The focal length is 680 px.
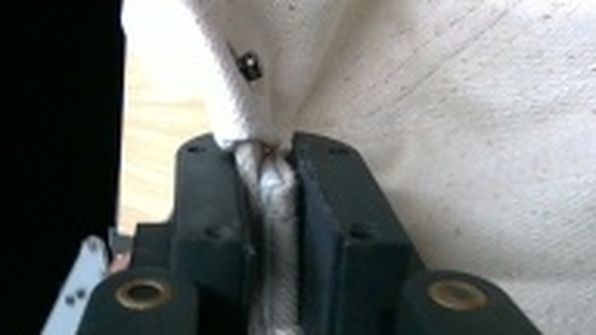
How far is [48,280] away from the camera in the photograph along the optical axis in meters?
1.208

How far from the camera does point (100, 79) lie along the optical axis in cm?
119.6

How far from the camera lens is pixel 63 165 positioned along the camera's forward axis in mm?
1182

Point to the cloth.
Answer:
(544, 54)

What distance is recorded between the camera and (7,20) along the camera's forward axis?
1.073 m

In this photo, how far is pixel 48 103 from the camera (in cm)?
114.4

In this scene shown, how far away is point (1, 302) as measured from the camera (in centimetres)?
115.9

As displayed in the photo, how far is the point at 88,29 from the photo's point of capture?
1.164 m
